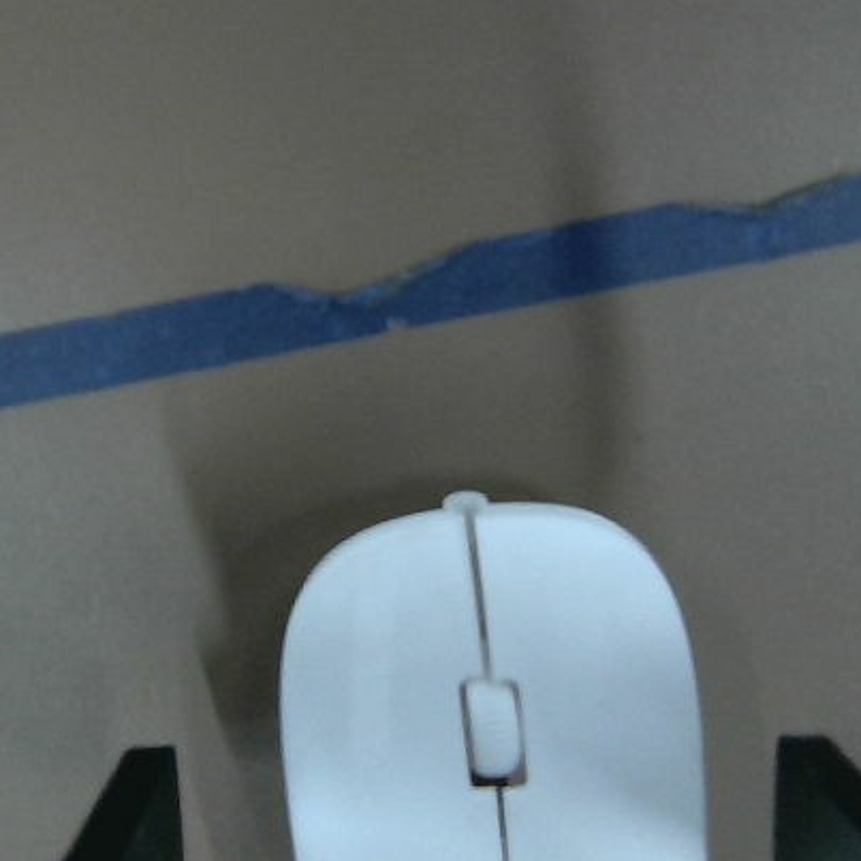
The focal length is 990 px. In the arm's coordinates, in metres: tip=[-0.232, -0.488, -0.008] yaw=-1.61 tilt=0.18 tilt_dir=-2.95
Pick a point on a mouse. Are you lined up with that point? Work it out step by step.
Mouse: pixel (490, 716)
Where the gripper would land: (470, 763)
Gap right in the image ≈ 0.000 m
Gap up in the image ≈ 0.024 m
Image right, in the arm's axes = (cos(yaw), sin(yaw)) = (cos(-1.61), sin(-1.61)) = (-0.039, -0.999)
Image up, in the arm's axes = (-sin(yaw), cos(yaw)) = (0.999, -0.039)
Move = gap right · image right + gap up · image up = 0.000 · (-0.039, -0.999) + 0.024 · (0.999, -0.039) = (0.024, -0.001) m
New position = tip + move = (-0.232, -0.488) + (0.024, -0.001) = (-0.208, -0.489) m
Length of the move = √(0.024² + (-0.001)²) = 0.024 m
Lined up (within 0.02 m)? 0.024 ≥ 0.02, so no
